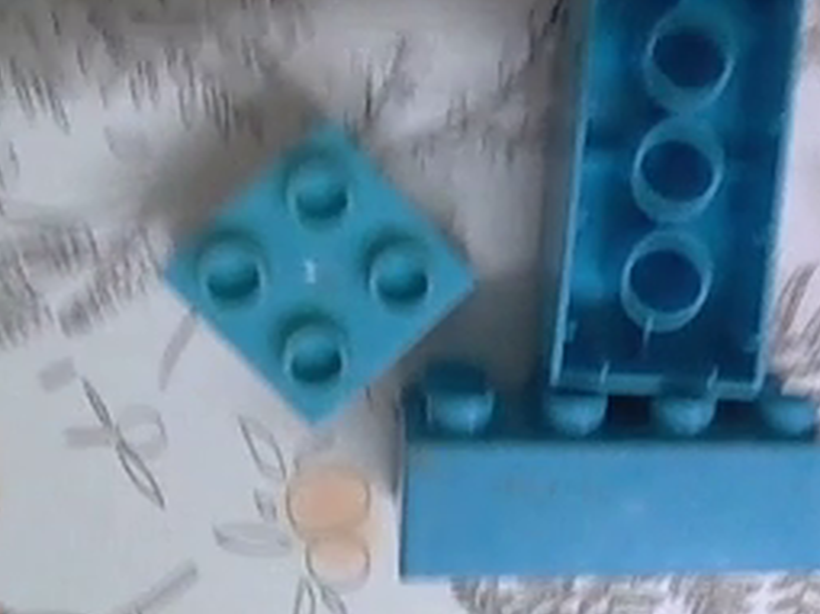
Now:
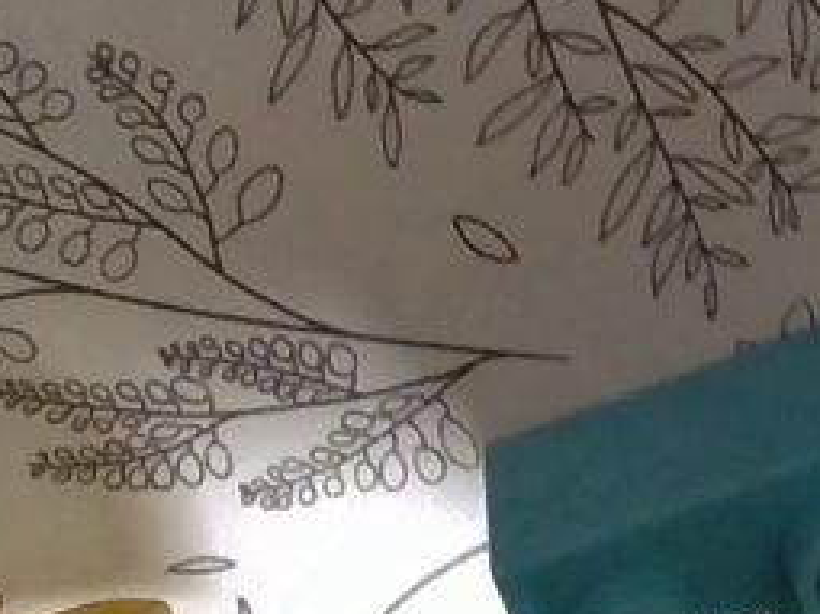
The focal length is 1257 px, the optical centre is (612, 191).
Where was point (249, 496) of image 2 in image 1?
[67, 328]
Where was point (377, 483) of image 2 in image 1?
[129, 297]
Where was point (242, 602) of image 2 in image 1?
[89, 391]
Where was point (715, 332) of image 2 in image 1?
[268, 148]
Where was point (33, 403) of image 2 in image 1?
out of view
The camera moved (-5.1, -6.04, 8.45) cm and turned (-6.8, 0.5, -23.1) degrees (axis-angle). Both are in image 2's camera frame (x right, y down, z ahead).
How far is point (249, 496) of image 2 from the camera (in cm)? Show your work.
Match in image 1: (67, 328)
Lens distortion: small
Without the rotation = (67, 328) rotated by (6.8, -0.5, 23.1) degrees = (71, -46)
Disparity in y = -46 − 496 = -542 px
Pixels from centre = -46 − 191 = -237 px
Depth = (focal length × move down − pixels from centre × move ahead) / disparity = (1257 × (-6.04) − (-237) × 8.45) / (-542) = (-7592.28 − (-2002.65)) / (-542) = -5589.63 / (-542) = 10.3 cm
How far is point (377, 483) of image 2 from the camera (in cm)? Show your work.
Match in image 1: (129, 297)
Lens distortion: small
Without the rotation = (129, 297) rotated by (6.8, -0.5, 23.1) degrees = (141, -50)
Disparity in y = -50 − 483 = -533 px
Pixels from centre = -50 − 191 = -241 px
Depth = (focal length × move down − pixels from centre × move ahead) / disparity = (1257 × (-6.04) − (-241) × 8.45) / (-533) = (-7592.28 − (-2036.45)) / (-533) = -5555.83 / (-533) = 10.4 cm
